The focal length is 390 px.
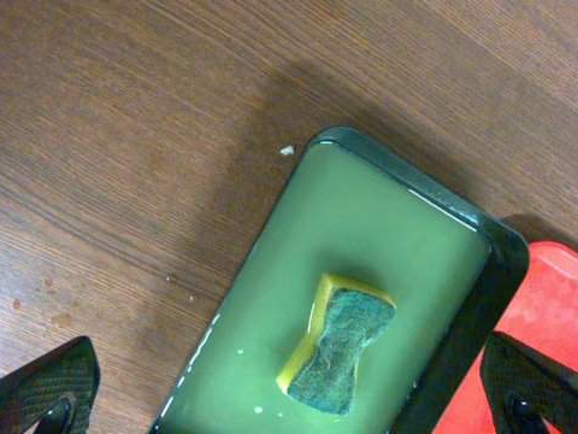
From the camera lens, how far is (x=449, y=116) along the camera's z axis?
0.988 feet

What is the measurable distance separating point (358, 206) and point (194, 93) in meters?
0.142

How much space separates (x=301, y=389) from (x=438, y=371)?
11.2 cm

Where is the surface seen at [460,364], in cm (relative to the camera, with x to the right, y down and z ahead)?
(12.9, 11.1, 29.1)

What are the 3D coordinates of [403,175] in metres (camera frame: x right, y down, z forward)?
(0.084, -0.030, 0.283)

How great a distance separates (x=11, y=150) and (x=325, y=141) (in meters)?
0.211

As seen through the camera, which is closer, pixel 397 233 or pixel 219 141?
pixel 219 141

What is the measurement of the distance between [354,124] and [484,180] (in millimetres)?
118

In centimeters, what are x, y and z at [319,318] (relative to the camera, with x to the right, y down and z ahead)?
(2.3, 7.5, 28.7)

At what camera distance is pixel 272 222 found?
0.936 ft

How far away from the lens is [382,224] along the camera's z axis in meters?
0.298

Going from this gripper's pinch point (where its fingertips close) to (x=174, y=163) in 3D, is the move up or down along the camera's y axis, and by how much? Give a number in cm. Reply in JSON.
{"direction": "up", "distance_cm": 7.1}

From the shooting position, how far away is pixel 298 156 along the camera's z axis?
28.6 centimetres

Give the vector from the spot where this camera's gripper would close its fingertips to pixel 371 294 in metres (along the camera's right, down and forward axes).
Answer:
(0.060, 0.022, 0.188)

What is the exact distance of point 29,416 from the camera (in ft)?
0.236

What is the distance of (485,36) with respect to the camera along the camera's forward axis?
0.980 ft

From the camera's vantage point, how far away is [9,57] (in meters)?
0.250

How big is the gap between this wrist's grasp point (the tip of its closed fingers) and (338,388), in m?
0.212

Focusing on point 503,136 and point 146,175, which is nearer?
point 146,175

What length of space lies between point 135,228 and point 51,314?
8.4cm

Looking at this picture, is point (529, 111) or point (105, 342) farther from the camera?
point (529, 111)

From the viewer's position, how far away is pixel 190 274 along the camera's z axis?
0.284 m

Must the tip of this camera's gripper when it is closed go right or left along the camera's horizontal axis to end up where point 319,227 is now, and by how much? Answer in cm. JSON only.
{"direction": "right", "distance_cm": 2.3}

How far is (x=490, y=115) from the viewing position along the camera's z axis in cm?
30.7

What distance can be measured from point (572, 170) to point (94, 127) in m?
0.376
